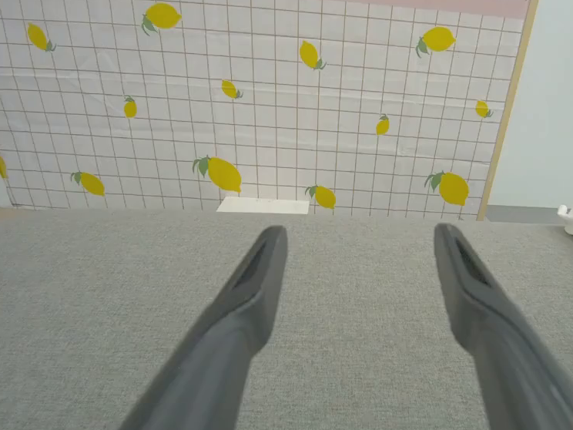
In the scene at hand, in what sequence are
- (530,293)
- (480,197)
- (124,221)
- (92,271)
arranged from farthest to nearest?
(480,197) → (124,221) → (92,271) → (530,293)

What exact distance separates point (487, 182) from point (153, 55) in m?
0.87

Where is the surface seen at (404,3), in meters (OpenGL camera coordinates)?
(0.251, 0.459, -0.783)

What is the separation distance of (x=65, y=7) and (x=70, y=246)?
699mm

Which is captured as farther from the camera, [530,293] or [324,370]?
[530,293]

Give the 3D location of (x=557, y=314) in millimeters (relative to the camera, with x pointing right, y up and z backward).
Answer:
(233, -87, -297)

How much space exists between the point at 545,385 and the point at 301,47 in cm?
88.8

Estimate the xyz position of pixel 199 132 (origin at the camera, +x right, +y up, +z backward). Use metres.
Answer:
(-0.213, 0.204, -0.977)

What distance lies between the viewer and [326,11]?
0.81 meters

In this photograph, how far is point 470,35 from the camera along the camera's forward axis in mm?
790

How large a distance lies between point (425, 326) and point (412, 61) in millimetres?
718

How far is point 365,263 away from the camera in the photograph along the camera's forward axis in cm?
37.7

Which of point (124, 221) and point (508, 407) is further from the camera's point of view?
point (124, 221)

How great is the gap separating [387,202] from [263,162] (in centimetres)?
34.2

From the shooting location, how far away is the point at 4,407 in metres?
0.26

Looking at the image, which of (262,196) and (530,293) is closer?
(530,293)

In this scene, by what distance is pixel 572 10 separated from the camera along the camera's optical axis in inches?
34.58

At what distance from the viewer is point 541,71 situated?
3.137 ft

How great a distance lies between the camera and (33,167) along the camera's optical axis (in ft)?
3.53

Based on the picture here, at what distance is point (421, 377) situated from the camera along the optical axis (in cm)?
25.2

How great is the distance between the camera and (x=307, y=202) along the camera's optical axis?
103.0cm

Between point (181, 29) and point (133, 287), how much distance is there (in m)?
0.70

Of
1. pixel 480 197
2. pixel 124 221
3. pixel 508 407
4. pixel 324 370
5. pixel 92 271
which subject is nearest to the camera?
pixel 508 407
